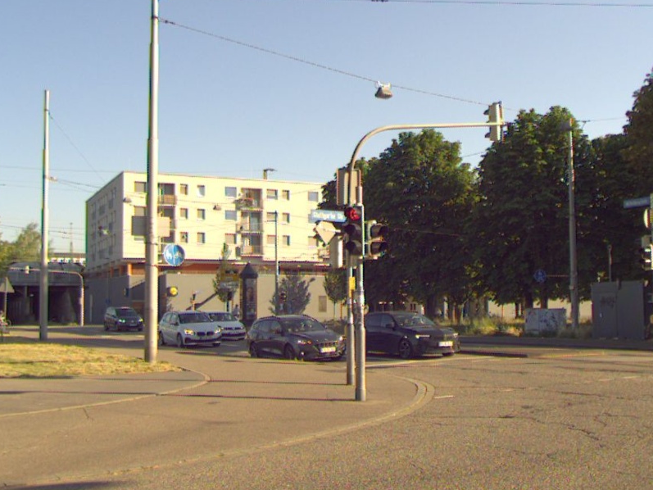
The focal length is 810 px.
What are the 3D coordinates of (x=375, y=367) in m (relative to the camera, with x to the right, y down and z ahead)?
(1.17, 2.77, 18.93)

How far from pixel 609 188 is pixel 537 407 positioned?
3993cm

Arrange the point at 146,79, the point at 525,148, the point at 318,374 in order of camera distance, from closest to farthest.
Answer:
the point at 318,374
the point at 146,79
the point at 525,148

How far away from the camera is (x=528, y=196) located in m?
48.7

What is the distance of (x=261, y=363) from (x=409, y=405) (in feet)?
24.5

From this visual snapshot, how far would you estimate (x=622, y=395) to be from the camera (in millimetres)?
12434

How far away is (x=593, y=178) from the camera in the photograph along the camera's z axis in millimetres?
51751

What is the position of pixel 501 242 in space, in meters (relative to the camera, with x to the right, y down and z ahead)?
(11.13, -0.09, 51.21)

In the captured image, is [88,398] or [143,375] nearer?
[88,398]

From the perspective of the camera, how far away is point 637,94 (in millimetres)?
33101

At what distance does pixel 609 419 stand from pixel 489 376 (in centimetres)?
622

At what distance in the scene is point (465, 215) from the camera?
170 ft

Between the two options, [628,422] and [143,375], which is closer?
[628,422]

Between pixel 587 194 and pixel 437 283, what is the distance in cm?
1672

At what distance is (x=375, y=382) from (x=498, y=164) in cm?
3558

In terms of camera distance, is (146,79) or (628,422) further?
(146,79)

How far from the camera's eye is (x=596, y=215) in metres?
50.8

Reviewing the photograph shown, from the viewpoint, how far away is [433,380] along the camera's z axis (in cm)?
1547

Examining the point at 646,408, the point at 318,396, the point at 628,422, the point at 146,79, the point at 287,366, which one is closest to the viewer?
the point at 628,422

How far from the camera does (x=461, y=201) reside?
56.2 m

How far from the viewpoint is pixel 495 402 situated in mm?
12042

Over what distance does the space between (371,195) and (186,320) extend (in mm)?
24631

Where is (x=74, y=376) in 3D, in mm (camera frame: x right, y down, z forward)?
(-4910, 2457, 15625)
